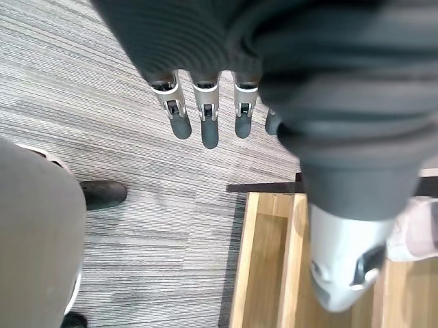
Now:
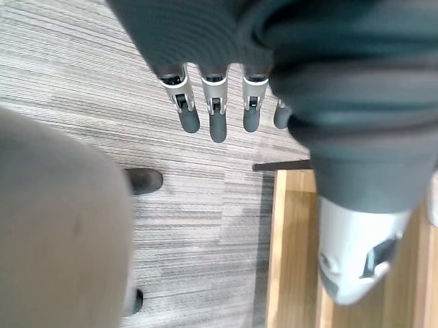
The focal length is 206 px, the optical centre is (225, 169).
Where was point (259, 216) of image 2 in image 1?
[229, 239]
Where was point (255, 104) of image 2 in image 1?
moved
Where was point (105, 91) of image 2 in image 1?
[76, 99]
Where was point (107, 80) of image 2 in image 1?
[80, 90]
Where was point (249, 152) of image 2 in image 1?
[224, 172]
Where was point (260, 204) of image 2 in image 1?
[231, 227]
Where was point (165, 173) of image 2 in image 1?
[130, 188]
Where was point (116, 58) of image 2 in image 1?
[93, 69]
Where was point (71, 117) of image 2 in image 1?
[35, 123]
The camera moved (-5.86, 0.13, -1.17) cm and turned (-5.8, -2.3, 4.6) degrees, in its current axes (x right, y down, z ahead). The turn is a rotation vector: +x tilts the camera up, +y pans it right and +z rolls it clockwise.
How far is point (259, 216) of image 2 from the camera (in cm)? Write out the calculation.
Match in image 1: (229, 239)
Lens distortion: small
Corrected for the turn = (229, 239) rotated by (5.8, 2.3, -4.6) degrees = (242, 216)
Disparity in x = 242 - 259 = -17 px
Pixels from centre = 242 - 225 = 17 px
Depth = (focal length * move right - pixels from centre * move ahead) / disparity = (206 * (-5.86) - 17 * (-1.17)) / (-17) = (-1207.16 - (-19.89)) / (-17) = -1187.27 / (-17) = 69.8 cm
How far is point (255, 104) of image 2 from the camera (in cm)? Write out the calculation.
Match in image 1: it moved, so can't triangulate
Estimated depth ~ 14.4 cm
